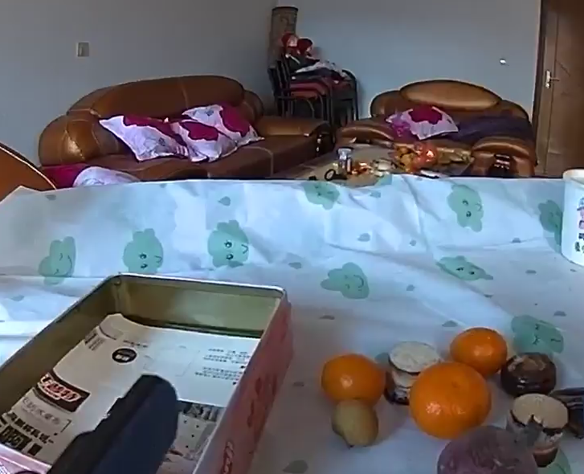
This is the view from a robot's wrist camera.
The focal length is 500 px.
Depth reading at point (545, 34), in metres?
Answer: 3.71
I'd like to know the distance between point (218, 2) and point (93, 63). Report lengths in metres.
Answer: 1.47
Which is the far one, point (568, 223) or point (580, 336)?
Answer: point (568, 223)
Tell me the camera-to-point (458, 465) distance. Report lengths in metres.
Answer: 0.19
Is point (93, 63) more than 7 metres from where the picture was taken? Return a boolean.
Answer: False
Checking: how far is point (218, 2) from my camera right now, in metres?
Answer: 3.84
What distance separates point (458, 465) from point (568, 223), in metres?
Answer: 0.40
